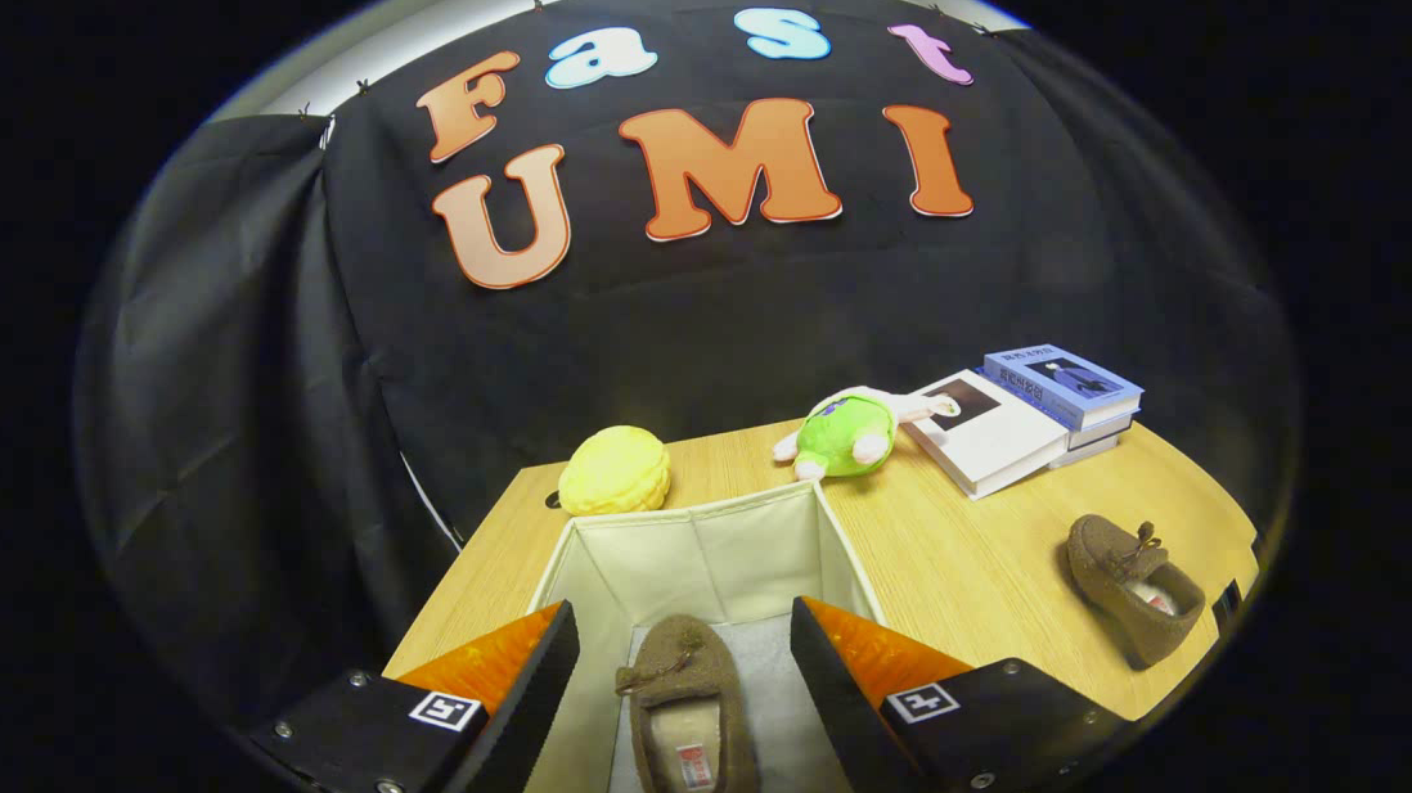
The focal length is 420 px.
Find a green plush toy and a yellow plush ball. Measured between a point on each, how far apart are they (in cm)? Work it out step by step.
Green plush toy: pixel (854, 433), depth ~ 45.7 cm
Yellow plush ball: pixel (615, 469), depth ~ 51.6 cm
Gap across the image ~ 28.5 cm
Depth gap = 51.6 - 45.7 = 5.9 cm
Total distance = sqrt(gap across the image**2 + depth gap**2) = sqrt(28.5**2 + 5.9**2) = 29.1 cm
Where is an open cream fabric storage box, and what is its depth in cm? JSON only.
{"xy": [697, 552], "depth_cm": 31.4}
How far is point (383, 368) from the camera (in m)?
0.794
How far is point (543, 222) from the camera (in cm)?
65.4
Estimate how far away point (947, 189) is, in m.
0.559
